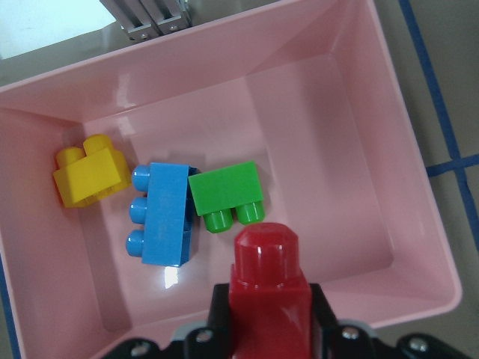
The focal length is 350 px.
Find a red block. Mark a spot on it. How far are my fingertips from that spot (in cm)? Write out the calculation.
Where the fingertips would meet: at (266, 304), depth ≈ 16.0 cm
Red block: at (270, 292), depth ≈ 13.6 cm
Ahead = object depth − fingertip depth = 13.6 − 16.0 = -2.4 cm
Right of the fingertips ≈ 0.0 cm
Down from the fingertips ≈ -1.4 cm
Distance = √(ahead² + right² + down²) = √((-2.4)² + 0.0² + (-1.4)²) = 2.8 cm
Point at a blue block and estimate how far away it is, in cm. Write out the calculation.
Location: (165, 211)
Edges: (156, 264), (165, 163)
Apparent size = √((165 − 156)² + (264 − 163)²) = 101 px
True size ≈ 9.4 cm
Distance = focal length × true size / apparent size = 350 × 9.4 / 101 = 32.6 cm
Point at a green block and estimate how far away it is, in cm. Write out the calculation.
Location: (221, 190)
Edges: (196, 206), (261, 190)
Apparent size = √((261 − 196)² + (206 − 190)²) = 67 px
True size ≈ 6.2 cm
Distance = focal length × true size / apparent size = 350 × 6.2 / 67 = 32.4 cm
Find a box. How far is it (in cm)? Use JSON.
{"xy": [283, 85], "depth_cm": 35.5}
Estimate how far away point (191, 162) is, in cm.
36.1
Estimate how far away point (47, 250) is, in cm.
31.1
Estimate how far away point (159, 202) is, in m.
0.33
